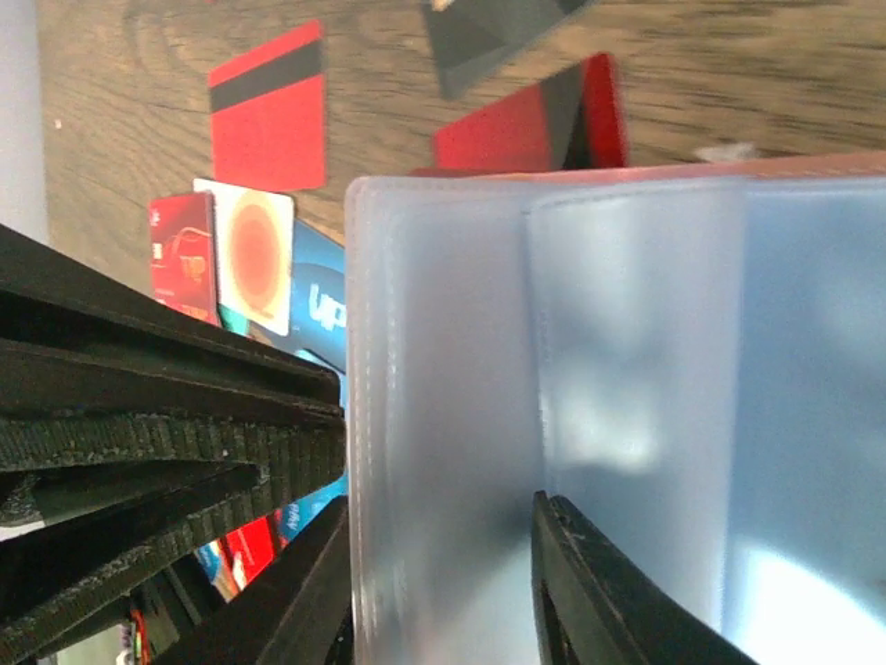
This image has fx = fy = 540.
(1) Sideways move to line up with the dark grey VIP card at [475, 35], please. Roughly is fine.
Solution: 6 mm to the right
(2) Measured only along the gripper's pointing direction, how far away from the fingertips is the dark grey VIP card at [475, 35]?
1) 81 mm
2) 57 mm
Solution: 1) 81 mm
